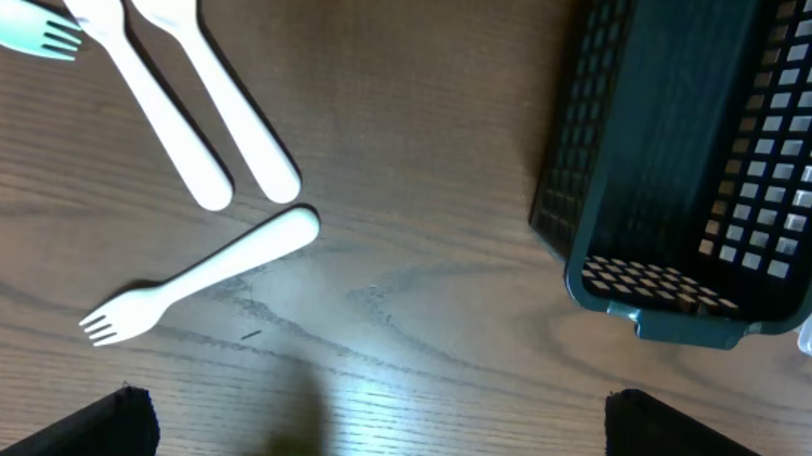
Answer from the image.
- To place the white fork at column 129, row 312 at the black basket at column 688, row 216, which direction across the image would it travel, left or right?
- Right.
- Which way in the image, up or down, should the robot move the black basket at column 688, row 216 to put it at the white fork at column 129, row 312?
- Down.
